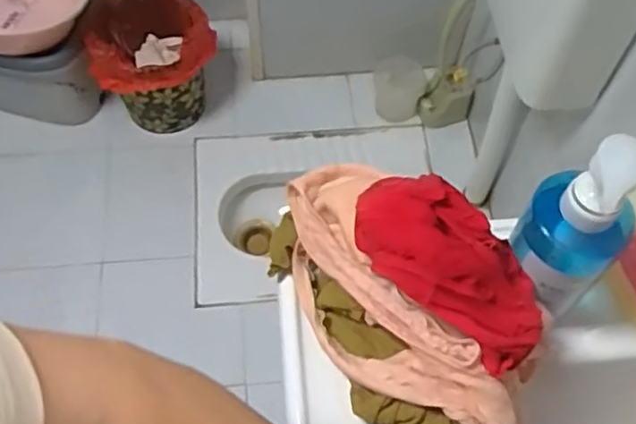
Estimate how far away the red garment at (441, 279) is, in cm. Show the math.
Endpoints: (367, 188), (540, 342)
True size ≈ 15.4 cm
Size in pixels = √((540 − 367)² + (342 − 188)²) = 232 px
Focal length ≈ 660 px
Depth = focal length × true size / size in pixels = 660 × 15.4 / 232 = 43.8 cm
